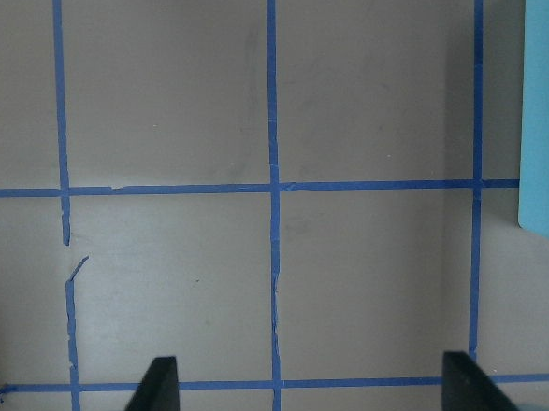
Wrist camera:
From the lens, the surface at (522, 14) is about 49.2 centimetres away.
As the crow flies, the surface at (193, 175) to the surface at (432, 358) is 36.6 centimetres.
The surface at (358, 409) is at a depth of 53.4 centimetres.
The surface at (432, 358) is at a depth of 52.9 centimetres.
